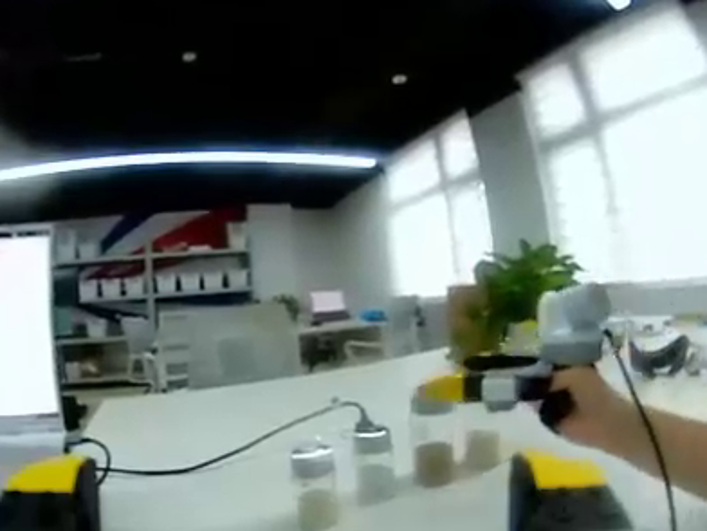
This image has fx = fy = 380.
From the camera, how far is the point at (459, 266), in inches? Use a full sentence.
From the lens, the point at (459, 266) is about 144.3 in away.

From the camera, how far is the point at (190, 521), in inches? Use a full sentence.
From the lens, the point at (190, 521) is about 13.0 in away.

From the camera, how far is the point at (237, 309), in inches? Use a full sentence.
From the lens, the point at (237, 309) is about 61.8 in away.

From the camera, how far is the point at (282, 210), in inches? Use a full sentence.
From the lens, the point at (282, 210) is about 222.3 in away.

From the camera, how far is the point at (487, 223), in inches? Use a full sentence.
From the lens, the point at (487, 223) is about 126.5 in away.

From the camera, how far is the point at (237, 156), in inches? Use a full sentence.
From the lens, the point at (237, 156) is about 146.0 in away.

